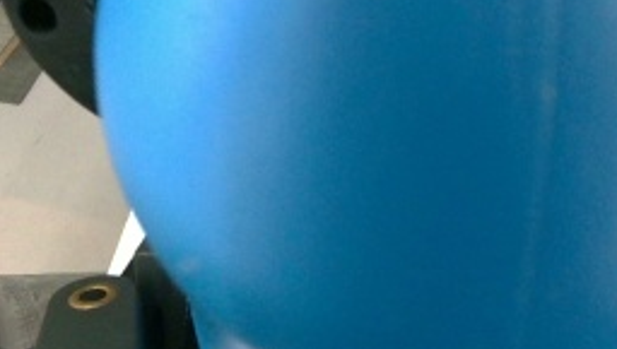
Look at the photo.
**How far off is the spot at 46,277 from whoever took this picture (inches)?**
I'd estimate 18.0 in.

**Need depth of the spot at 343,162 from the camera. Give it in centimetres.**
Approximately 5.0 cm.

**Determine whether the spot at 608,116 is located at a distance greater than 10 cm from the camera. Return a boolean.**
False

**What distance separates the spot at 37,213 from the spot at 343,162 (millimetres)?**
1199 mm

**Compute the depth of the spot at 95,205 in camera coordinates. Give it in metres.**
Around 1.111 m.

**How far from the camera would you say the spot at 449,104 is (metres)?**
Close to 0.047 m.

